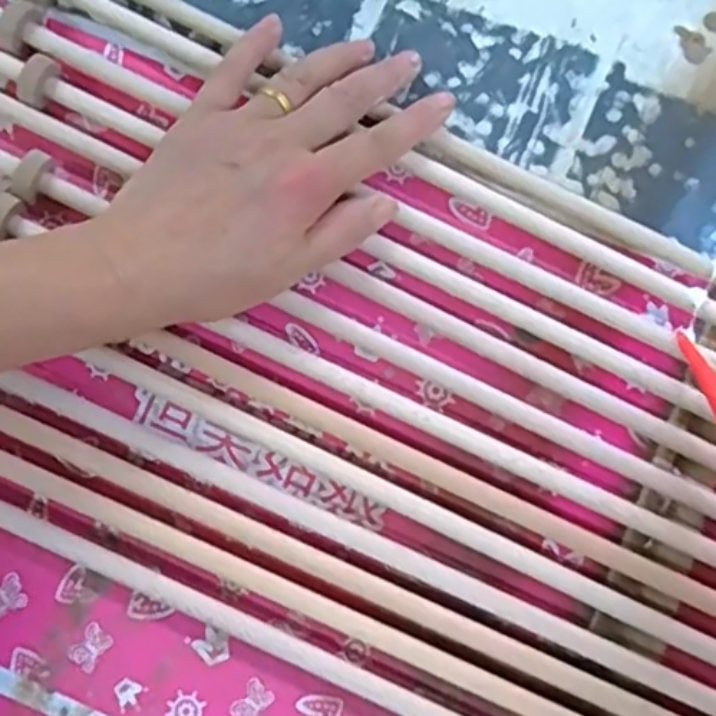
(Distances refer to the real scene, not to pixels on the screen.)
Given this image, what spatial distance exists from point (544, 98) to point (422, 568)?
238mm

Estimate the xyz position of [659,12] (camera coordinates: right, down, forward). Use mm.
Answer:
(153, -179, 436)

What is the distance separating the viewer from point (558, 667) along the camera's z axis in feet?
1.270

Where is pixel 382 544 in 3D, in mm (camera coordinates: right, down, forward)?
(9, 83, 387)

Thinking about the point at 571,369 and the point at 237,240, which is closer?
the point at 237,240

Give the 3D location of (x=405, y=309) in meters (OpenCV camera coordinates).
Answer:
(0.021, -0.024, 0.404)

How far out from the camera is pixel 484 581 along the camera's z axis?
390 millimetres

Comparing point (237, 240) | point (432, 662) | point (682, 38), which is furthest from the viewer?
point (682, 38)

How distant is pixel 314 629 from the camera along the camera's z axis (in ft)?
1.244

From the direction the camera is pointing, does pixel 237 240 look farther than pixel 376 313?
No

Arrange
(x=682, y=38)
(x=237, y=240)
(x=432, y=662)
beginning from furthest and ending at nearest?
1. (x=682, y=38)
2. (x=432, y=662)
3. (x=237, y=240)

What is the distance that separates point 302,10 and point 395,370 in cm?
19.0

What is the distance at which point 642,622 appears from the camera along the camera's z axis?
395 mm

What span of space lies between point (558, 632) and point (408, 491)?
0.088 m

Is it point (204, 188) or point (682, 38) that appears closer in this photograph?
point (204, 188)

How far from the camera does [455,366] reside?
0.403 metres

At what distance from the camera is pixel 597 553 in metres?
0.397

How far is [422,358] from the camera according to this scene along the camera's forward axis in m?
0.401

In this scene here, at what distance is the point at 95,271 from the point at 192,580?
14.7cm

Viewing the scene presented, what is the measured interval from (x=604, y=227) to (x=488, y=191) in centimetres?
5.9

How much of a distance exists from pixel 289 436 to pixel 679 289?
196mm

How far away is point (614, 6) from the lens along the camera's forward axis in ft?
1.426

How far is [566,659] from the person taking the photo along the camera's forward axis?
1.273ft
